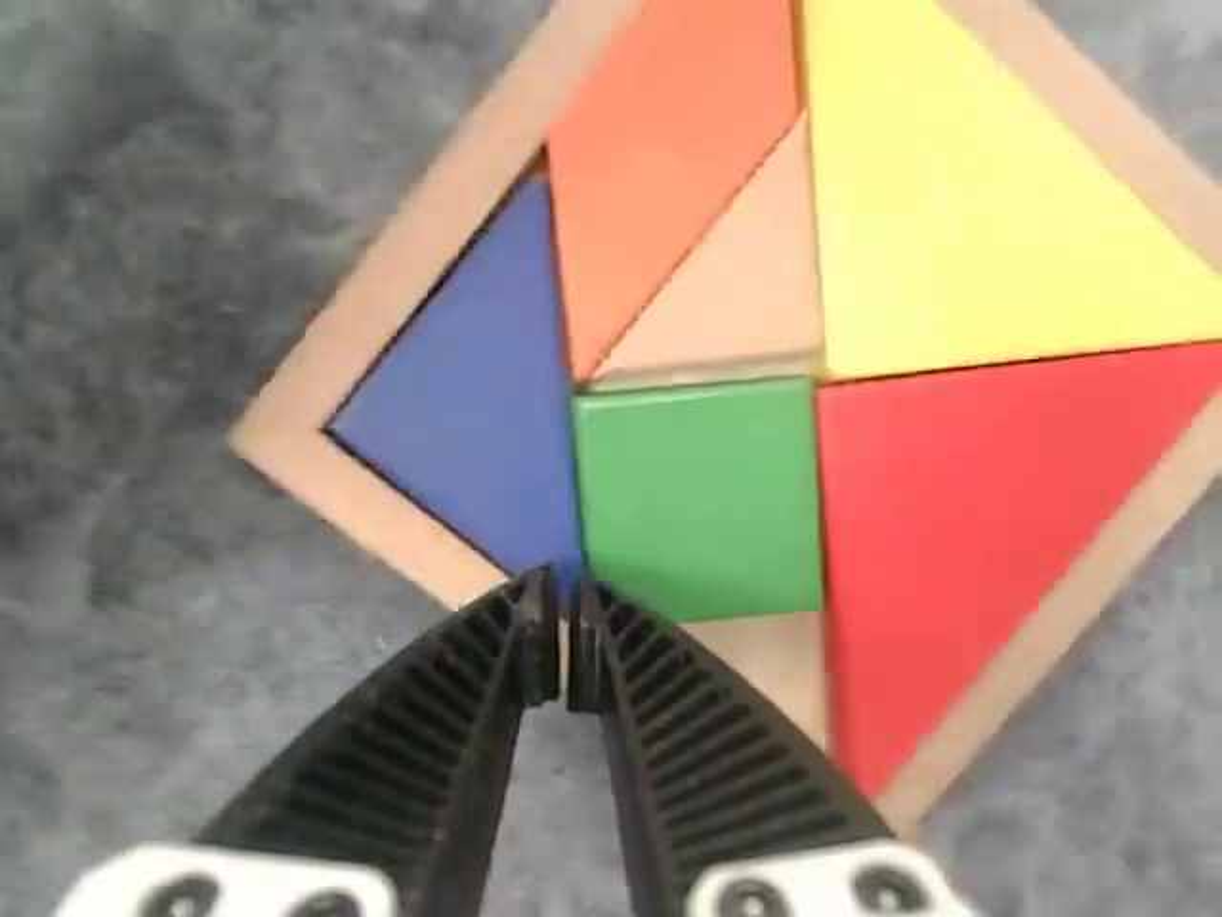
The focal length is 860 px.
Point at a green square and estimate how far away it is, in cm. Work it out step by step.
Pixel: (697, 497)
Endpoints: (580, 511), (816, 492)
Span in the image = √((816 − 580)² + (511 − 492)²) = 237 px
Real span ≈ 3.4 cm
Distance = focal length × real span / span in the image = 860 × 3.4 / 237 = 12.3 cm
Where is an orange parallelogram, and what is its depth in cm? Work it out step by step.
Pixel: (669, 155)
Endpoints: (571, 102), (719, 217)
Span in the image = √((719 − 571)² + (217 − 102)²) = 187 px
Real span ≈ 2.6 cm
Distance = focal length × real span / span in the image = 860 × 2.6 / 187 = 12.0 cm
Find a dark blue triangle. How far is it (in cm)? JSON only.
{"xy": [468, 409], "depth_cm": 12.3}
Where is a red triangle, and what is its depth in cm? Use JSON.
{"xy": [974, 518], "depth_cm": 12.9}
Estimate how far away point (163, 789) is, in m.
0.134
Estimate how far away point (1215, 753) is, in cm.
15.1
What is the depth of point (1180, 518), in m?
0.144
